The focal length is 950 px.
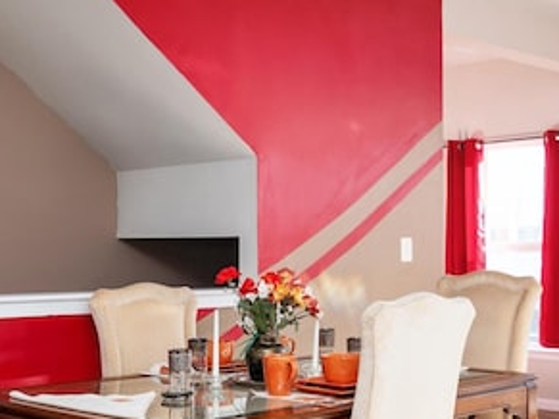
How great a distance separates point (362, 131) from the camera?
4598 millimetres

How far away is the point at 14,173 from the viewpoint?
4349 millimetres

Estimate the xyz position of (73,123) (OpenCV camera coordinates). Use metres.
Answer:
(-0.97, -0.40, 4.54)

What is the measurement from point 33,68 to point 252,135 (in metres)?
1.03

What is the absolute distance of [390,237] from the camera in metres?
4.72

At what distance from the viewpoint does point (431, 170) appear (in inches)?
195

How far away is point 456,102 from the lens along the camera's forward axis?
286 inches

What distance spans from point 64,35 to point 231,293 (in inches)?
49.6

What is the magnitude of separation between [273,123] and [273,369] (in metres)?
1.69

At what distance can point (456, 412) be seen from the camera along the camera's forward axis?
2.90m

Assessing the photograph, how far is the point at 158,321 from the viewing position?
350cm

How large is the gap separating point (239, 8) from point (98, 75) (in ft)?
2.17

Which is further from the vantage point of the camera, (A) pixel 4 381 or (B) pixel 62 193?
(B) pixel 62 193

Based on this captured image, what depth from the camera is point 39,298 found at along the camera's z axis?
11.2 feet

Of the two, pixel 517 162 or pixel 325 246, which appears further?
pixel 517 162

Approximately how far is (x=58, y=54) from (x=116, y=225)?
101cm

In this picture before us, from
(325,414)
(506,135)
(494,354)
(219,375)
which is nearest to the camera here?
(325,414)

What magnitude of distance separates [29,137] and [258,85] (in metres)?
1.11

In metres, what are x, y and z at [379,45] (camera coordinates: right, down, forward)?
(0.49, -0.81, 4.69)

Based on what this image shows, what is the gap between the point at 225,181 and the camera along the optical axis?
4.26 meters

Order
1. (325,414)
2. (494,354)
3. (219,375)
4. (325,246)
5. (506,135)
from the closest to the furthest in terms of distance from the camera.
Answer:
(325,414) < (219,375) < (494,354) < (325,246) < (506,135)

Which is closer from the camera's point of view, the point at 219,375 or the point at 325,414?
the point at 325,414

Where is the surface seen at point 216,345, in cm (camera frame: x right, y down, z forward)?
(-18, 40, 278)
